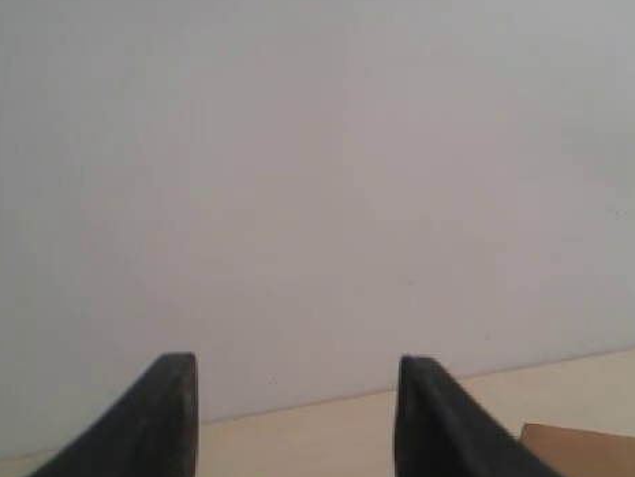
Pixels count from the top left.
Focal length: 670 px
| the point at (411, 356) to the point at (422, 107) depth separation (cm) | 10.9 |
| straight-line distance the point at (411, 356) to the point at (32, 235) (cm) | 42.7 |
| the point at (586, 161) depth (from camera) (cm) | 70.4 |
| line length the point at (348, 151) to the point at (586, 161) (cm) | 24.8 |
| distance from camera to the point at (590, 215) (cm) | 72.8 |
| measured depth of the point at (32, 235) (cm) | 66.5 |
